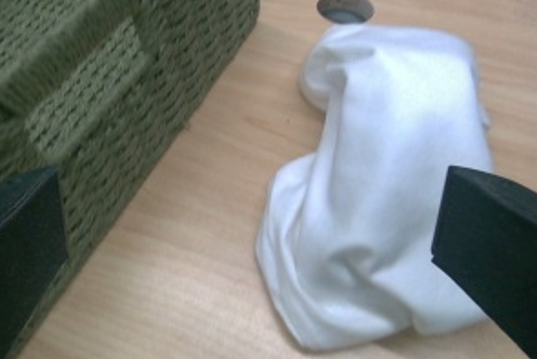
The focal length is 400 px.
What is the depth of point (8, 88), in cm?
14.2
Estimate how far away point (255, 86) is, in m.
0.300
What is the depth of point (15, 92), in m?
0.146
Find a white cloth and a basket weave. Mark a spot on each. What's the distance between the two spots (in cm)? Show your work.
White cloth: at (357, 285), depth ≈ 17.8 cm
Basket weave: at (33, 48), depth ≈ 15.0 cm
Offset across the image ≈ 16.6 cm
Depth offset = 17.8 − 15.0 = 2.8 cm
Straight-line distance = √(offset across the image² + depth offset²) = √(16.6² + 2.8²) = 16.8 cm
